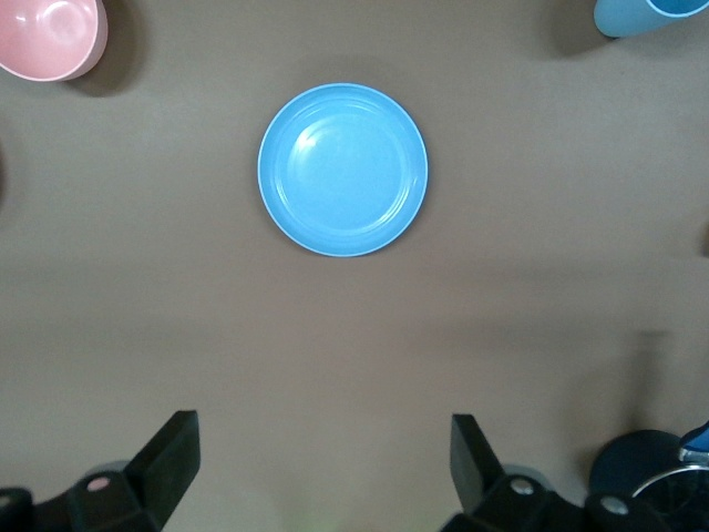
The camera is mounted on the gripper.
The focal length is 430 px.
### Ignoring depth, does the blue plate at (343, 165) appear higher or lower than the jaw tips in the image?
In the image, the blue plate at (343, 165) appears higher than the jaw tips.

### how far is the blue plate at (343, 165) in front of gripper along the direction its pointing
Something like 368 millimeters.

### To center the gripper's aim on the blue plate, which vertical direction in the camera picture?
Go up.

